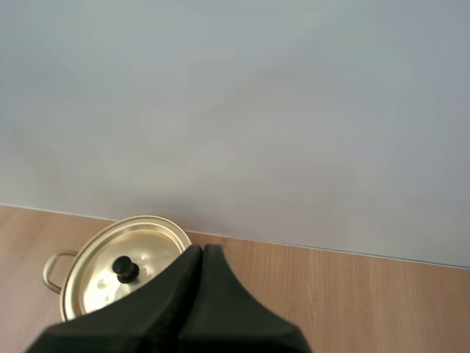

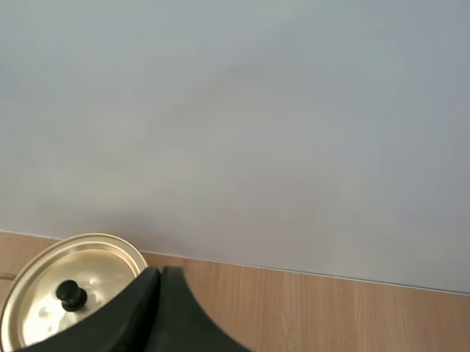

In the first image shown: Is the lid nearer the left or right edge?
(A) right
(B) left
B
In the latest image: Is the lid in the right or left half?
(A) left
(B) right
A
